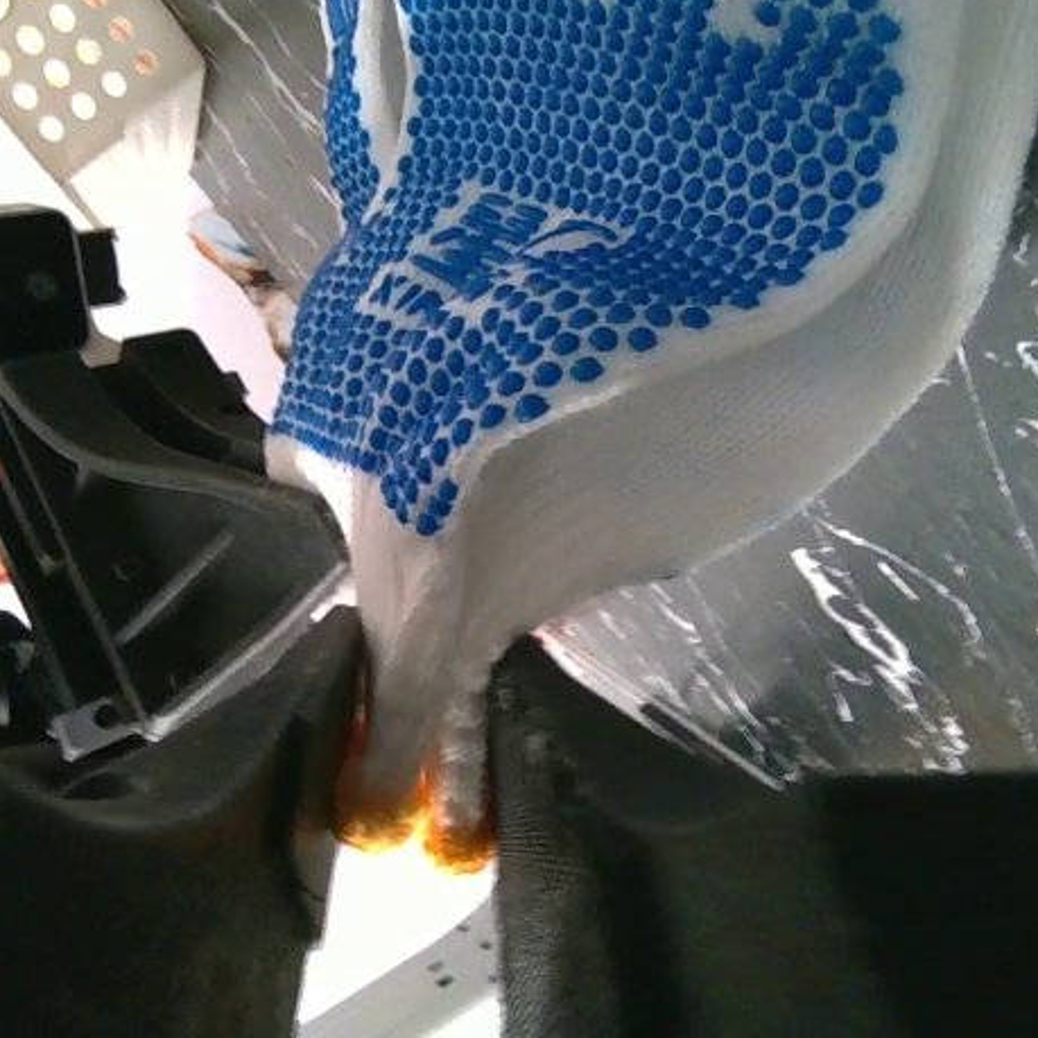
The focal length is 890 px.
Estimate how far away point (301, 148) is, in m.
0.356
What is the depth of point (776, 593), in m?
0.261
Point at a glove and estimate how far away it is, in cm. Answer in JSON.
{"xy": [677, 206], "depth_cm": 10.7}
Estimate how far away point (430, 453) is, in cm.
10.7
